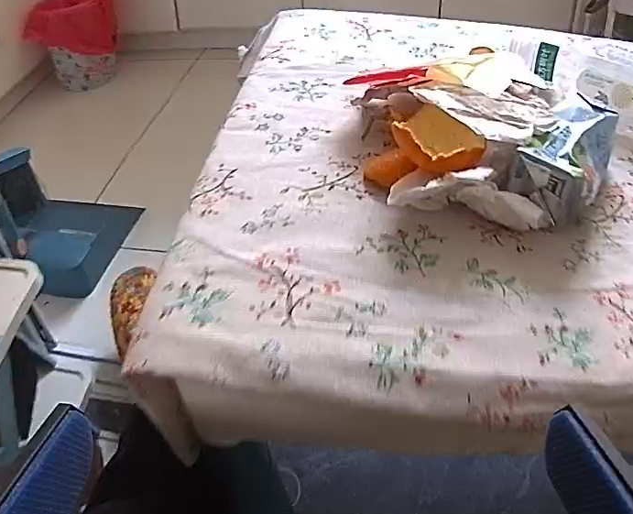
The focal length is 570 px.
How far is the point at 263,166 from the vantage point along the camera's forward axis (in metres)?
0.395

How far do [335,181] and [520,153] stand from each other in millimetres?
126

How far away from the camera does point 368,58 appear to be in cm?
52.9

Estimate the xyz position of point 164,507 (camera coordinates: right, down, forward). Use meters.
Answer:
(-0.108, 0.179, 0.366)

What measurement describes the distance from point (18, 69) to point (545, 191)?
4.670 ft

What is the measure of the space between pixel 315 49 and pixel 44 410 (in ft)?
1.514

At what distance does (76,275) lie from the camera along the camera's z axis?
0.850 meters

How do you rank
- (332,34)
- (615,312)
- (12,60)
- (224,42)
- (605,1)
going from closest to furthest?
(615,312), (332,34), (605,1), (12,60), (224,42)

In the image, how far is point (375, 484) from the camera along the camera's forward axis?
0.648m

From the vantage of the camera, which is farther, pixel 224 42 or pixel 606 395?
pixel 224 42

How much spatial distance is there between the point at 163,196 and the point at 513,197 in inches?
33.63

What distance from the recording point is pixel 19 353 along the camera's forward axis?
18.91 inches

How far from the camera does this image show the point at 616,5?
1.012 metres

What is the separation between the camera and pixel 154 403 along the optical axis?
1.016ft

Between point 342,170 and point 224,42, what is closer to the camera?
point 342,170

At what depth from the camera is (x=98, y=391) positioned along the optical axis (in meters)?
0.748

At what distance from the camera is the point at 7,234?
787 mm

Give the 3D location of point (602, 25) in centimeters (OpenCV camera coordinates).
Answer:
(66.7, -53.9, 111.8)

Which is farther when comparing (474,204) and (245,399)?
(474,204)

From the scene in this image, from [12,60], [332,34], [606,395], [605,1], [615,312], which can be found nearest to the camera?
[606,395]

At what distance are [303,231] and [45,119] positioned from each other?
1227 millimetres

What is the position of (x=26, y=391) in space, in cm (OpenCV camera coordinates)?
(-28.1, 13.1, 48.5)

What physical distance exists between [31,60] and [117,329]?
41.65 inches
